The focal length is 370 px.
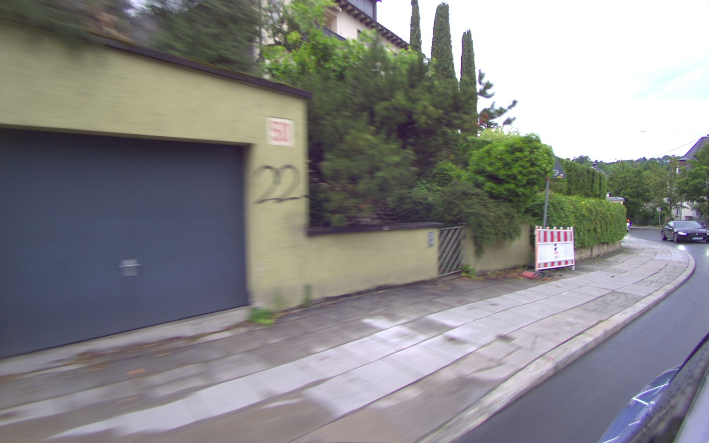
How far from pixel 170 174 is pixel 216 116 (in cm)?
87

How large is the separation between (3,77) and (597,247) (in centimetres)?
1520

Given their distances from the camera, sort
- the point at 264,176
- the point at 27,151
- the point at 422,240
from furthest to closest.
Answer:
the point at 422,240, the point at 264,176, the point at 27,151

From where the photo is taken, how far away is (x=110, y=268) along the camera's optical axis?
3.98 meters

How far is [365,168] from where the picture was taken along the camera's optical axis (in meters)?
4.85

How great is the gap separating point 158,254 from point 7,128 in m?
1.76

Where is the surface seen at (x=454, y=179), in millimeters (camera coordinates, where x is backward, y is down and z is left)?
(-10239, -1006, -2930)

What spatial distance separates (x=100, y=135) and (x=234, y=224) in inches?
68.3

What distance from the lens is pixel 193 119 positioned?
417 cm

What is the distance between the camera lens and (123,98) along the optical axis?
3.75 meters

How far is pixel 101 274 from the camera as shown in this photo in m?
3.90

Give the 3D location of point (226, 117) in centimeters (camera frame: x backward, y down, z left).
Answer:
(-443, -116, 149)

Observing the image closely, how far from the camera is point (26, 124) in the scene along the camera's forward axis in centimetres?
332

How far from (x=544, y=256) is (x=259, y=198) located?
691 cm

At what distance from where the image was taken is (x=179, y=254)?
14.5 feet

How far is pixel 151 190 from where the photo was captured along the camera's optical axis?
420 centimetres

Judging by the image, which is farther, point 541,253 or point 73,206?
point 541,253

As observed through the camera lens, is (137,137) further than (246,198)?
No

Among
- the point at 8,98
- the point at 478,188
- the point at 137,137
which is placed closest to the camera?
the point at 8,98

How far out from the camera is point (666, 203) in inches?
1760

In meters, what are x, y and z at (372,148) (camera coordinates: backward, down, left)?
(-4.69, -0.84, -0.29)

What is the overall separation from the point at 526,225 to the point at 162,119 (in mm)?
8590

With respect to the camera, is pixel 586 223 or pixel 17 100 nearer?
pixel 17 100
